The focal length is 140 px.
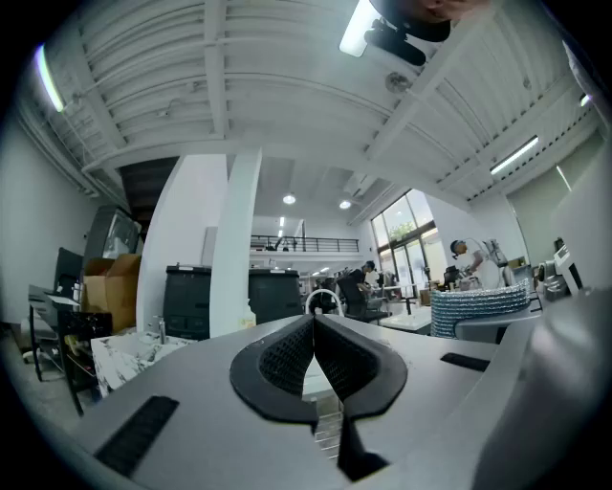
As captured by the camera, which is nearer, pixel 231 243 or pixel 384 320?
pixel 231 243

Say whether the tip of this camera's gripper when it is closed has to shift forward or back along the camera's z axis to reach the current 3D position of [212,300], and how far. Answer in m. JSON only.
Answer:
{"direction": "forward", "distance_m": 0.684}

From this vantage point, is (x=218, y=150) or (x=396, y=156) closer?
(x=218, y=150)

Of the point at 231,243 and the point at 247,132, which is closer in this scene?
the point at 231,243

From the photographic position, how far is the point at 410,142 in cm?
157.5

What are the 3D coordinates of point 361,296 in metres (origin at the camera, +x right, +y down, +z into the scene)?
(0.652, 0.635, 1.684)

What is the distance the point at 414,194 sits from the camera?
4558mm

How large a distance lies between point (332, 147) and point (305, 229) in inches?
204.71

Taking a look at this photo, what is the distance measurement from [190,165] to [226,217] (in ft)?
3.998

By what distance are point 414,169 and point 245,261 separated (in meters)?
2.970

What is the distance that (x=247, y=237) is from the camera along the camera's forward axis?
1.055m

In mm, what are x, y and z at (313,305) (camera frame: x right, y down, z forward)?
(103, 1646, 3744)

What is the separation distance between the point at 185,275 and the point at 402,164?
3.239 meters

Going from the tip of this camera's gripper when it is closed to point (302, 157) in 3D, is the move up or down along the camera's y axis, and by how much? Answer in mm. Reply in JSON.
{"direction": "up", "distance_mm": 1121}

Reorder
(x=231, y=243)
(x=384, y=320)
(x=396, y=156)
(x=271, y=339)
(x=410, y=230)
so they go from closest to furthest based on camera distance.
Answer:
(x=271, y=339) → (x=231, y=243) → (x=384, y=320) → (x=396, y=156) → (x=410, y=230)

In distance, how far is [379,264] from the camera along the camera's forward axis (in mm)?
6085

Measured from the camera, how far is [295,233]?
22.329 ft

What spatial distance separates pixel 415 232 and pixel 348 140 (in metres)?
4.539

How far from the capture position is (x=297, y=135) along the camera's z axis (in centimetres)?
152.2

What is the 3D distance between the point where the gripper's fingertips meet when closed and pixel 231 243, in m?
1.002

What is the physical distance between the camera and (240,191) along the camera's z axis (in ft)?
3.574

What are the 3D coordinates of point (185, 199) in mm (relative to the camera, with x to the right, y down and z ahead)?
(-1468, -540, 1358)

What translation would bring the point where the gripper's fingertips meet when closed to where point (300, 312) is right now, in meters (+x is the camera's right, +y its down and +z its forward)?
(-0.089, 0.583, 1.180)

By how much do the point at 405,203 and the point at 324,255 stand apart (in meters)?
4.113

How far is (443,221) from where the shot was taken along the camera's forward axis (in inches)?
134.12

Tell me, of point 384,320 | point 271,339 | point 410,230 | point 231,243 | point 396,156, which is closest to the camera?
point 271,339

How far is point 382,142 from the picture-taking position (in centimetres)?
149.6
